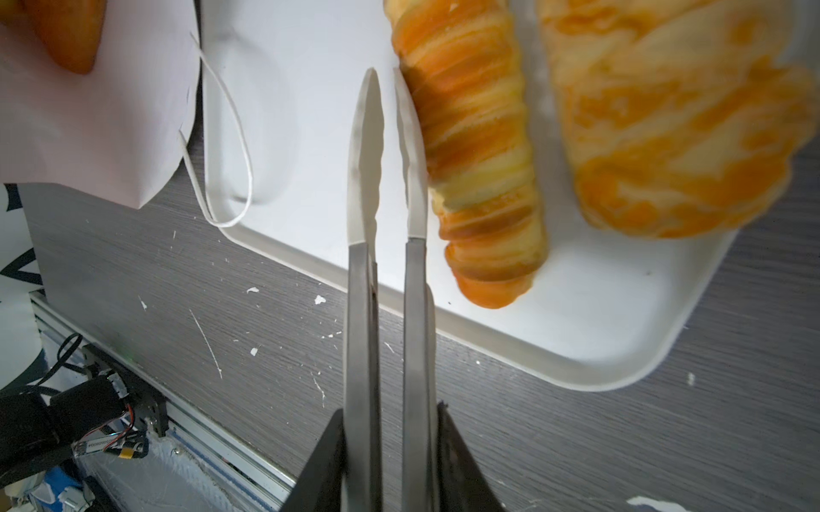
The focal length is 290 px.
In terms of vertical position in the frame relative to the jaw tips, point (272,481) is further down.
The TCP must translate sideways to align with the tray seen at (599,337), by 107 mm right.
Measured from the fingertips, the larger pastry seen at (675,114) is 124 mm away.
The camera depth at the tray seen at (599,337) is 145 mm.
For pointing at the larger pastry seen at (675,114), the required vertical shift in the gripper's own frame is up.
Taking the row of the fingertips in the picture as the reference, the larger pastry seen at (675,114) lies above it.
